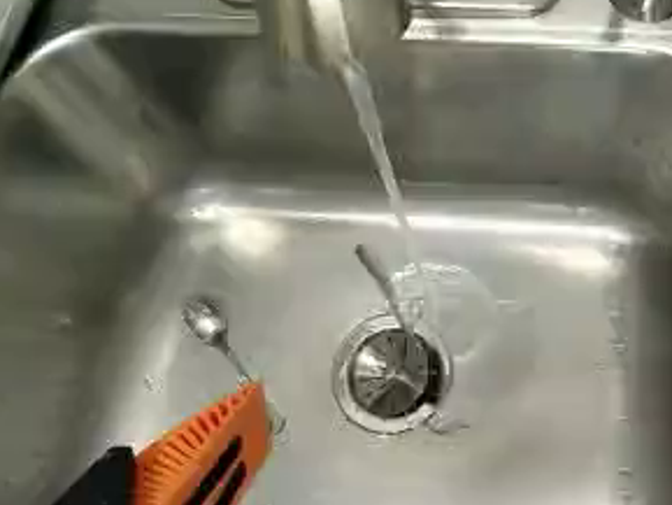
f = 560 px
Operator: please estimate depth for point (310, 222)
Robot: 23.7 inches
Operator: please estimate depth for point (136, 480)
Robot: 5.6 inches
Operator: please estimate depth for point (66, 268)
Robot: 20.6 inches
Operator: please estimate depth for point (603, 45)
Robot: 14.7 inches
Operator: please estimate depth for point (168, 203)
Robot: 24.1 inches
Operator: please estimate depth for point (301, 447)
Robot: 21.0 inches
